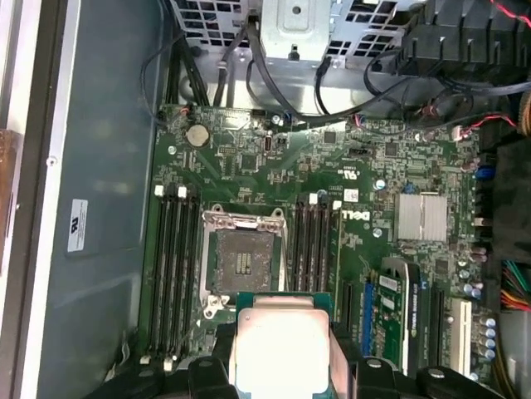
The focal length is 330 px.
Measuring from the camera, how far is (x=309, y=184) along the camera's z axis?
306 millimetres

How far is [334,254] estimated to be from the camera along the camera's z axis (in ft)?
0.980

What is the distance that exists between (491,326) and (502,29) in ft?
0.805

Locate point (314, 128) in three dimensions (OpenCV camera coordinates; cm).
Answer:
(4.8, -7.0, 30.9)

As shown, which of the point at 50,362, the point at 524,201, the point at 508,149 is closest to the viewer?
the point at 50,362

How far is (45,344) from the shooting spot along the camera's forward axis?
154 mm

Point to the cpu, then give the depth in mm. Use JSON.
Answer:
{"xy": [282, 344], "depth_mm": 147}

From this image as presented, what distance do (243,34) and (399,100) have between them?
15.7 cm

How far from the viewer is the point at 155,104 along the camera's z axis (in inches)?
11.90

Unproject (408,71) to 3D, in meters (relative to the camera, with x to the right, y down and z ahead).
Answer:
(0.114, -0.104, 0.258)

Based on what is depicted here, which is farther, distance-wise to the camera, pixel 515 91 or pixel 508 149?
pixel 508 149

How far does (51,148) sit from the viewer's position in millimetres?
153

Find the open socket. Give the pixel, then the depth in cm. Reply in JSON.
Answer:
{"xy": [242, 262], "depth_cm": 29.7}

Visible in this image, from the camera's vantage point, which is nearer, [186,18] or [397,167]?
[186,18]

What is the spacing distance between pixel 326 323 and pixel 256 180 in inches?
6.93

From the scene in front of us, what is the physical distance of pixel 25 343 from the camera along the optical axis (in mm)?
148

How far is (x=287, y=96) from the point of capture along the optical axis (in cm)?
32.4

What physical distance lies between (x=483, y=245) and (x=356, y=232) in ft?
0.385

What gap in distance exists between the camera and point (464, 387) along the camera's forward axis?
0.097 meters
